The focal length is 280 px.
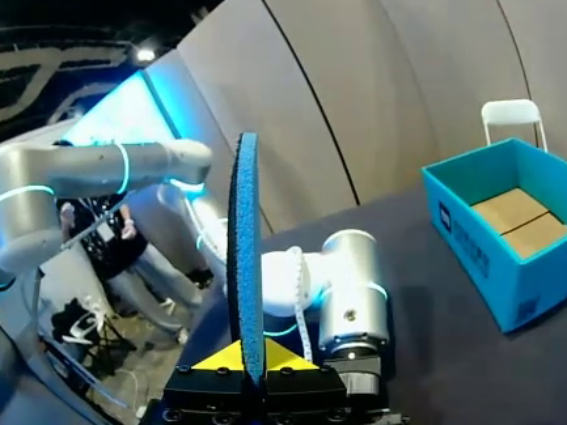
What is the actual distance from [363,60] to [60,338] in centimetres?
293.1

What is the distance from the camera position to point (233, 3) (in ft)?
4.118

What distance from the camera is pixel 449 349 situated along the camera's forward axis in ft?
1.051

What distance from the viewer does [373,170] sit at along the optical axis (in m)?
1.635

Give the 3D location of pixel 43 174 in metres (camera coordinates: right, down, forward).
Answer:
(-0.355, -0.069, 0.296)

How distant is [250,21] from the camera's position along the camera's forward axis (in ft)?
4.251

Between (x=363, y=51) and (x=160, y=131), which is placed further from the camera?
(x=160, y=131)

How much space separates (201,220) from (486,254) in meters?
0.514

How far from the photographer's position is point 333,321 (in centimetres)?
32.6

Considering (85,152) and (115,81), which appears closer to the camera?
(85,152)

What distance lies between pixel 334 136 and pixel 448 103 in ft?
2.726

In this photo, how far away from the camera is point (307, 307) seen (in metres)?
0.370

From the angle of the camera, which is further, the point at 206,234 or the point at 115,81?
the point at 115,81

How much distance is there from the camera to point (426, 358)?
0.329 m

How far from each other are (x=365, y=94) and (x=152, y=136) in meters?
1.441

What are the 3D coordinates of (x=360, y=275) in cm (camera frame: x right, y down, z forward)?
(10.7, 8.4, 36.1)

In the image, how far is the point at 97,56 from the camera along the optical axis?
3.395 metres

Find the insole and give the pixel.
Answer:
(245, 219)
